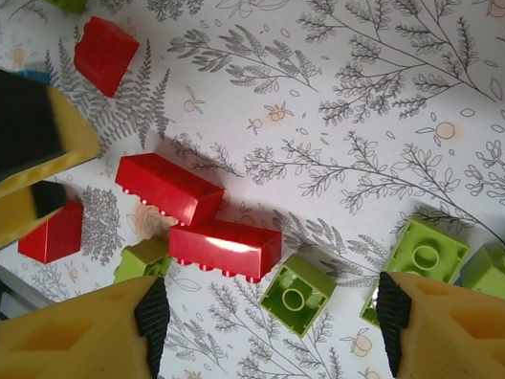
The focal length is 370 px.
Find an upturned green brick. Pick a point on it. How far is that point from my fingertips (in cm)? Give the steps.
Where the fingertips would meet: at (272, 291), depth: about 9.3 cm
Upturned green brick: at (296, 295), depth: about 21.9 cm
Forward = object depth - fingertip depth = 21.9 - 9.3 = 12.6 cm
Right of the fingertips: about 1.5 cm
Down from the fingertips: about 5.0 cm
Total distance = sqrt(forward^2 + right^2 + down^2) = sqrt(12.6^2 + 1.5^2 + 5.0^2) = 13.6 cm
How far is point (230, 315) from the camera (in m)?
0.255
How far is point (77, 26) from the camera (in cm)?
29.1
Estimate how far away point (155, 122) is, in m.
0.268
